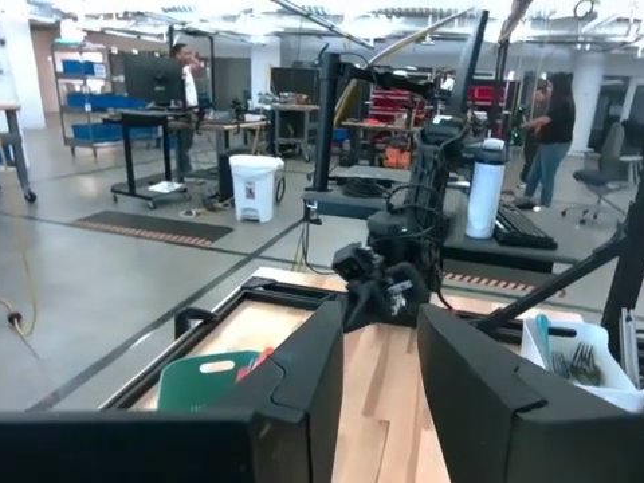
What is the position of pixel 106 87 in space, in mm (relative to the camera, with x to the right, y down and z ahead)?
(-2478, -1771, 5109)

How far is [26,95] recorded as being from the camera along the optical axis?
509.7 cm

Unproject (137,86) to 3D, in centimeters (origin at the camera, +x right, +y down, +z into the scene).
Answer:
(-175.6, -147.8, 421.9)

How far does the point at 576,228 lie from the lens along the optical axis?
13.281 feet

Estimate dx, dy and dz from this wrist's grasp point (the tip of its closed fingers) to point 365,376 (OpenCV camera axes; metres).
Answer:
(0.057, 0.202, 0.601)

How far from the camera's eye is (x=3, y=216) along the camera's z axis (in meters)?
4.051

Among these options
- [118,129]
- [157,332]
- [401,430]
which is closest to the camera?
[401,430]

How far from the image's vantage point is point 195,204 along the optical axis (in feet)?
15.453

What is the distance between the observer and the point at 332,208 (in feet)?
4.266

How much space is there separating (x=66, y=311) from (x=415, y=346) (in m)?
2.413

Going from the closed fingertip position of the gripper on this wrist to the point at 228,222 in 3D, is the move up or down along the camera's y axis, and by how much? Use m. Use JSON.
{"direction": "up", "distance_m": 0.207}

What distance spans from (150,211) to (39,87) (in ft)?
8.101

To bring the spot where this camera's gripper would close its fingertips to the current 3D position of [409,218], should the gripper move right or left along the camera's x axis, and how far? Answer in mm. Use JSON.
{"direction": "right", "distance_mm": 136}

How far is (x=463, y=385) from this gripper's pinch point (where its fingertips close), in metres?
0.036

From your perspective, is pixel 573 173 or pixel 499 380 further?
pixel 573 173

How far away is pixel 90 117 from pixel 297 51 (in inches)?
100.39

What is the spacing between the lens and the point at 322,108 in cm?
127.1

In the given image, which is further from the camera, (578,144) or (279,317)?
(578,144)

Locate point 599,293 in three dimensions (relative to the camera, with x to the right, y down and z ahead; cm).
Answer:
(193.0, 36.0, 291.7)

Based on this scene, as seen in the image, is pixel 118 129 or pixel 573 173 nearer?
pixel 573 173

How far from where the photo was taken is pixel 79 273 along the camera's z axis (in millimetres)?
3038

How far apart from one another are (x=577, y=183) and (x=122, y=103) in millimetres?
5180

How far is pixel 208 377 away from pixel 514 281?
0.853m

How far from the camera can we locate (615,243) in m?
0.712

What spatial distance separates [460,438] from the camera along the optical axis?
0.077m

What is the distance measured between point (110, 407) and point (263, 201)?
3.638m

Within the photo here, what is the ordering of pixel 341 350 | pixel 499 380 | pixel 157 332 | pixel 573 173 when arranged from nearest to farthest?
pixel 499 380
pixel 341 350
pixel 157 332
pixel 573 173
